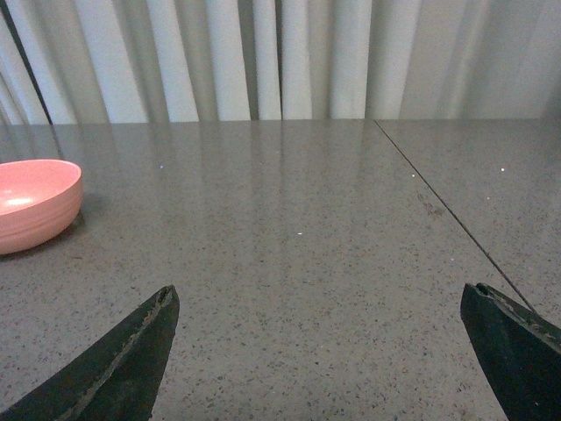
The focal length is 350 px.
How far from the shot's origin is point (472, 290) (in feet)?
0.32

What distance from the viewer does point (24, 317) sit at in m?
0.26

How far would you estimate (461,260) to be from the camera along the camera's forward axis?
0.31 metres

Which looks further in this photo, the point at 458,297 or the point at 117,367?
the point at 458,297

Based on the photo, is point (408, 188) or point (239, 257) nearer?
point (239, 257)

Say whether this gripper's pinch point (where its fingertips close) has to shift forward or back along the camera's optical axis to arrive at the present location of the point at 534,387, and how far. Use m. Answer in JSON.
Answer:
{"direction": "back", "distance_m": 0.025}

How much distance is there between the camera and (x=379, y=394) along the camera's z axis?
0.20m

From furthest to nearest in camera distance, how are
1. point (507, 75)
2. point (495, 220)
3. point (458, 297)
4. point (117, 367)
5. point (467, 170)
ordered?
1. point (507, 75)
2. point (467, 170)
3. point (495, 220)
4. point (458, 297)
5. point (117, 367)

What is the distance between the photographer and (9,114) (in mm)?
716

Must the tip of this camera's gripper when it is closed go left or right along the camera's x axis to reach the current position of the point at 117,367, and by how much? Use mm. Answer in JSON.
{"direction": "left", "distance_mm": 40}

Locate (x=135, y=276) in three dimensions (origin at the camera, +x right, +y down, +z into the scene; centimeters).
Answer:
(-12.4, 5.3, 29.7)

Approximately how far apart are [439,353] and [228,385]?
0.14m

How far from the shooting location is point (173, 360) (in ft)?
0.73

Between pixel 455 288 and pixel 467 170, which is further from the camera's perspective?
pixel 467 170

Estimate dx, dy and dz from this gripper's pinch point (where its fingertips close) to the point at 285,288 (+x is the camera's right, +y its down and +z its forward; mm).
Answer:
(-4, 37, 180)

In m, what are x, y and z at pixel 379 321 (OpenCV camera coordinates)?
(0.070, 0.076, 0.249)

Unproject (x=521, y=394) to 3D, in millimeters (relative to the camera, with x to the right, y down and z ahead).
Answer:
(55, 41, 79)

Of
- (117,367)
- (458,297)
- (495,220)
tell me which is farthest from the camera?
(495,220)

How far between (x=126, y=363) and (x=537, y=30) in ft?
2.82

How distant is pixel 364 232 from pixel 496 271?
0.12 metres

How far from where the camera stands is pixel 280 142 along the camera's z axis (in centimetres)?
59.9

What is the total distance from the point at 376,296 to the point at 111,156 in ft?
1.55

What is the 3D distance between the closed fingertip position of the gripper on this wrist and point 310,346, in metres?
0.15

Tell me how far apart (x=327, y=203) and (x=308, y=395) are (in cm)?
23.8

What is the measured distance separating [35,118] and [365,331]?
80.3 cm

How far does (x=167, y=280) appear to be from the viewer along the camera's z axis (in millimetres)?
293

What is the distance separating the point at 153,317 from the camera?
0.08 metres
